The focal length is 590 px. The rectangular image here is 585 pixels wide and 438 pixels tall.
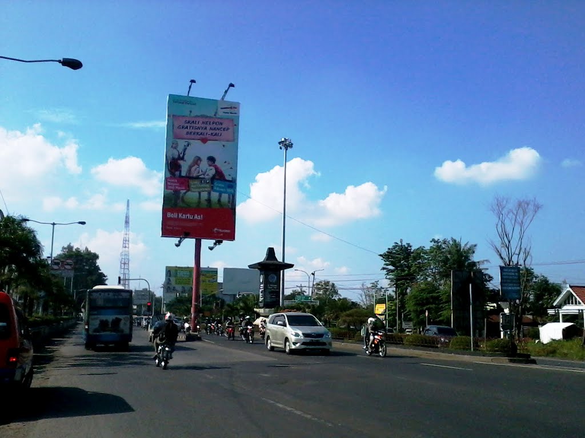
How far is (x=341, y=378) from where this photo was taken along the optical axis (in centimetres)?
1520

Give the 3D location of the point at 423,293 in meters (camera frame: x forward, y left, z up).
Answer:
(63.31, -14.08, -8.06)

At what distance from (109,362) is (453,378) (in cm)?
1270

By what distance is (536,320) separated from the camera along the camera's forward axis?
234 ft

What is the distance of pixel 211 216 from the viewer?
160 ft

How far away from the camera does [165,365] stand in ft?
60.1

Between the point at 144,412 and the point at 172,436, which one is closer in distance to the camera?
the point at 172,436

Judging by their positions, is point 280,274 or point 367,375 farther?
point 280,274

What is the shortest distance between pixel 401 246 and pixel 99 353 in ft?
182

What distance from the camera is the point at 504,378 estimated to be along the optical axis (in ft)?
49.6

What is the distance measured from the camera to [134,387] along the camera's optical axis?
13.7 meters

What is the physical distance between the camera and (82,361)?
882 inches

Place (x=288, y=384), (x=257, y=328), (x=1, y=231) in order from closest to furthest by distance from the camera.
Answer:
(x=288, y=384)
(x=1, y=231)
(x=257, y=328)

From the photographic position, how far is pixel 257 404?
1099 cm

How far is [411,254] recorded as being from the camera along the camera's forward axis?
76875 millimetres

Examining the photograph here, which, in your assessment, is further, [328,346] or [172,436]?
[328,346]

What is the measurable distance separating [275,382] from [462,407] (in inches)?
213

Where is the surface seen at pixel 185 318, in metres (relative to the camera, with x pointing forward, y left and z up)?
(58.81, 10.68, -9.94)

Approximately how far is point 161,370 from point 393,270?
61.4m

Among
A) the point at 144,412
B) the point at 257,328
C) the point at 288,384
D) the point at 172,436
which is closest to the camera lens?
the point at 172,436

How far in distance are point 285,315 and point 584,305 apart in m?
39.3

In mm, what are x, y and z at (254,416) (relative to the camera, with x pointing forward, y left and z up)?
(9672, 623, -3246)

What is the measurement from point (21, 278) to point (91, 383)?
16.4m
